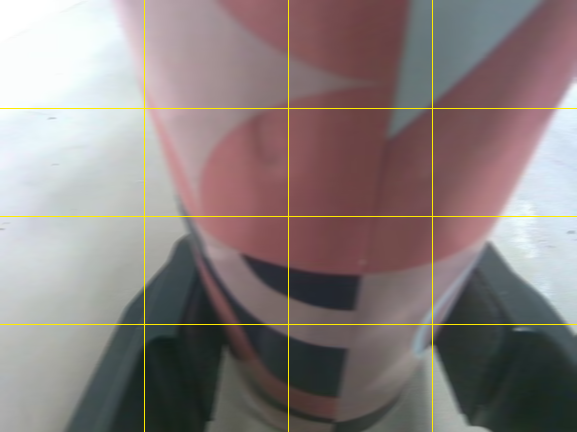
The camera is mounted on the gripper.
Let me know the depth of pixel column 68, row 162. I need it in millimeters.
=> 144
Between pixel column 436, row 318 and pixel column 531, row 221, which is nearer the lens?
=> pixel column 436, row 318
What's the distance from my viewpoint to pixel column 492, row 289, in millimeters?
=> 61
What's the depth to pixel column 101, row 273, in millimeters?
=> 105
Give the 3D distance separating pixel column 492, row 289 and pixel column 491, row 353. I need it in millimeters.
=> 11
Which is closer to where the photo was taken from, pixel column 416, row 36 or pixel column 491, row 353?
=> pixel column 416, row 36
